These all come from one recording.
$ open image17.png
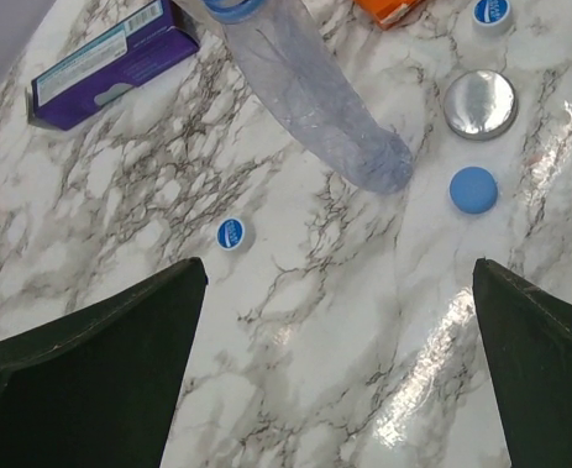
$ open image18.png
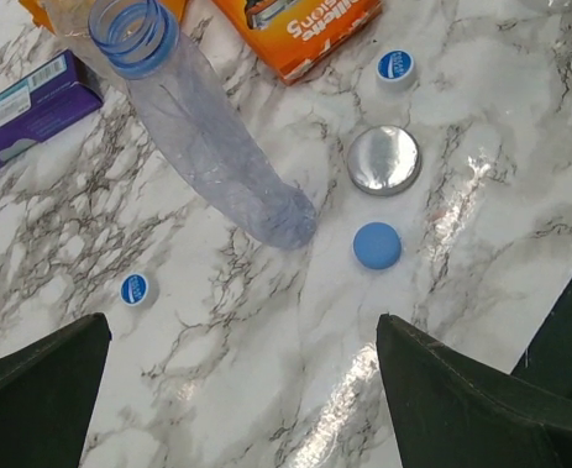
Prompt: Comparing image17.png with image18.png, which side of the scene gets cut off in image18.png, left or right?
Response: left

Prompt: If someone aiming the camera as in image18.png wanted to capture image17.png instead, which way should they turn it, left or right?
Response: left

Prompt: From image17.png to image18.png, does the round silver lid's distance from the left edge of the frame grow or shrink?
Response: shrink

